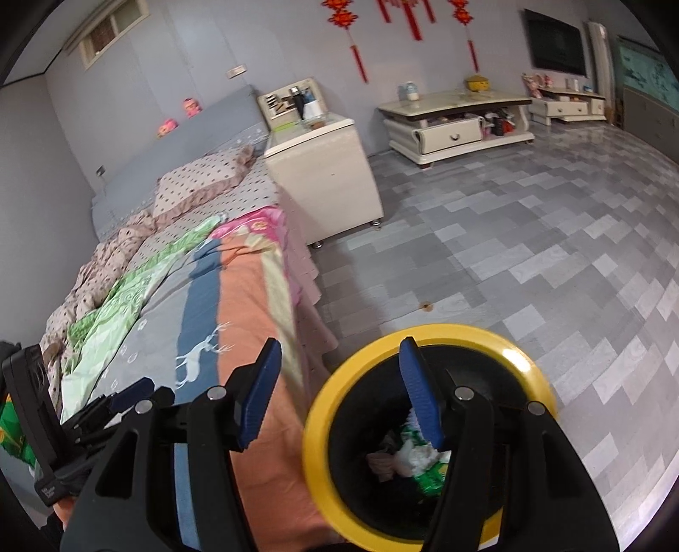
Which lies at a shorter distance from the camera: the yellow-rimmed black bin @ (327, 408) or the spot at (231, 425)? the spot at (231, 425)
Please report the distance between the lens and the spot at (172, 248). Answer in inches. 42.7 in
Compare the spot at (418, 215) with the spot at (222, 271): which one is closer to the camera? the spot at (222, 271)
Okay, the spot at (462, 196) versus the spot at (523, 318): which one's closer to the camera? the spot at (523, 318)
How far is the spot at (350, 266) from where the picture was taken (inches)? 49.9 in
